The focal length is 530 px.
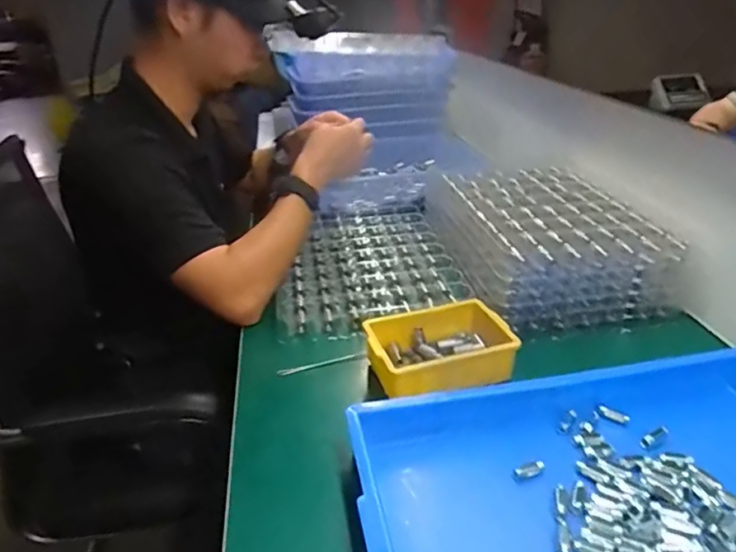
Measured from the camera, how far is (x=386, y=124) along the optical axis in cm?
123.1

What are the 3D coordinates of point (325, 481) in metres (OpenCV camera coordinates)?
(-0.039, 0.186, 0.482)

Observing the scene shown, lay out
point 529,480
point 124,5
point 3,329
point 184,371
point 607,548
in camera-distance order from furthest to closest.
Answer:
point 3,329 > point 184,371 > point 124,5 > point 529,480 > point 607,548

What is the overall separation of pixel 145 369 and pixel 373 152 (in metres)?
0.682

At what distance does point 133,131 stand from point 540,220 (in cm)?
55.4

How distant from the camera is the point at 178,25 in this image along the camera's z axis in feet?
2.342

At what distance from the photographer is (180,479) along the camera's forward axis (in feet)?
2.913

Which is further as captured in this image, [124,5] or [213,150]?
[213,150]

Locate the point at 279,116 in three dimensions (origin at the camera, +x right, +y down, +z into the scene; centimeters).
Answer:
(-27.7, -50.1, 167.9)

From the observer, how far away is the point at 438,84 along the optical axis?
1.233 metres

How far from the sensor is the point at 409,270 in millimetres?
786

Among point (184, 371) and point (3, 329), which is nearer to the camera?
point (184, 371)

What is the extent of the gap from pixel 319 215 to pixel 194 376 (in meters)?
0.350

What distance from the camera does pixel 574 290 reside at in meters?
0.643

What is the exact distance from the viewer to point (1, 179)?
104.4 centimetres

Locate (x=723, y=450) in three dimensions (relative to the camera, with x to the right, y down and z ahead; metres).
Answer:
(0.323, 0.158, 0.486)

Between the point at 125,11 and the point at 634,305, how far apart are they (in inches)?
30.51

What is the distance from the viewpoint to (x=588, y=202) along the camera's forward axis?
76.0cm

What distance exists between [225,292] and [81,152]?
299mm

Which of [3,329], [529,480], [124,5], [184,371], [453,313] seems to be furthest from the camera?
[3,329]

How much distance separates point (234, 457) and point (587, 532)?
0.310 meters

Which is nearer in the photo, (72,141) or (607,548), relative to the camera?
(607,548)

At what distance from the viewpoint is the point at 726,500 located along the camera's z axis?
435 mm
